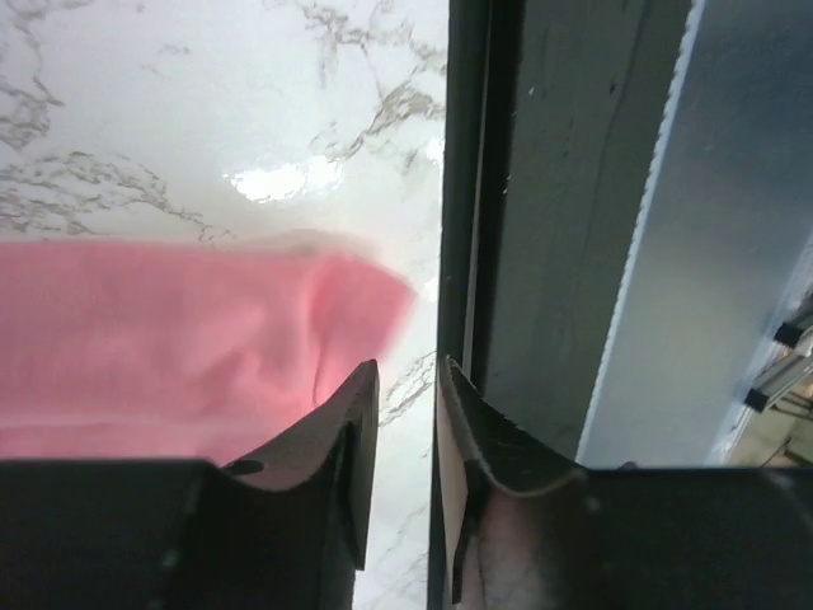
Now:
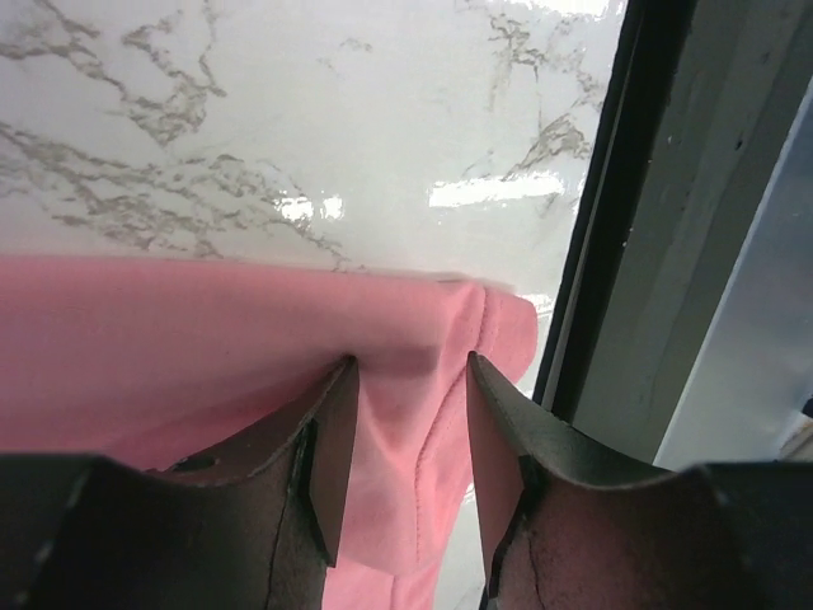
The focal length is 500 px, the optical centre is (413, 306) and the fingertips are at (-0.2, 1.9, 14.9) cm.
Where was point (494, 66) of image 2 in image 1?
[318, 50]
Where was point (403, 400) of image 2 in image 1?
[283, 351]
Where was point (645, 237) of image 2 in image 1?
[528, 183]
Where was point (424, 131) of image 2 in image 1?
[260, 113]
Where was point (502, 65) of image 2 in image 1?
[326, 48]
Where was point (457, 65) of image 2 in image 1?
[279, 54]
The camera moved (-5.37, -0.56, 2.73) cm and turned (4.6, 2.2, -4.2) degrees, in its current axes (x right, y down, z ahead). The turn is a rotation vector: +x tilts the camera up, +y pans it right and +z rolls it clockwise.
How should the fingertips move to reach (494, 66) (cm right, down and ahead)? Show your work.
Same point in image 1: (318, 50)
Lens distortion: small
Corrected for the turn = (318, 50) rotated by (-4.6, -2.2, 4.2) degrees = (319, 90)
Shift in x = 319 - 494 = -175 px
Pixels from centre = 319 - 413 = -94 px
Depth = (focal length · move right - pixels from centre · move ahead) / shift = (500 · (-5.37) - (-94) · 2.73) / (-175) = (-2685 - (-256.62)) / (-175) = -2428.38 / (-175) = 13.9 cm
Right of the camera = (x - centre x) · depth / focal length = (494 - 413) · 13.9 / 500 = 2.3 cm
Down from the camera = (y - centre y) · depth / focal length = (66 - 306) · 13.9 / 500 = -6.7 cm
Offset = (right, down, depth) - fingertips = (2.3, -6.7, 13.9) - (-0.2, 1.9, 14.9) = (2.5, -8.6, -1.0) cm
Between the fingers? no
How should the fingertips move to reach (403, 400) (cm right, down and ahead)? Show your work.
Same point in image 1: (283, 351)
Lens distortion: small
Corrected for the turn = (283, 351) rotated by (-4.6, -2.2, 4.2) degrees = (256, 382)
Shift in x = 256 - 403 = -147 px
Pixels from centre = 256 - 413 = -157 px
Depth = (focal length · move right - pixels from centre · move ahead) / shift = (500 · (-5.37) - (-157) · 2.73) / (-147) = (-2685 - (-428.61)) / (-147) = -2256.39 / (-147) = 15.3 cm
Right of the camera = (x - centre x) · depth / focal length = (403 - 413) · 15.3 / 500 = -0.3 cm
Down from the camera = (y - centre y) · depth / focal length = (400 - 306) · 15.3 / 500 = 2.9 cm
Offset = (right, down, depth) - fingertips = (-0.3, 2.9, 15.3) - (-0.2, 1.9, 14.9) = (-0.1, 1.0, 0.4) cm
Between the fingers? yes
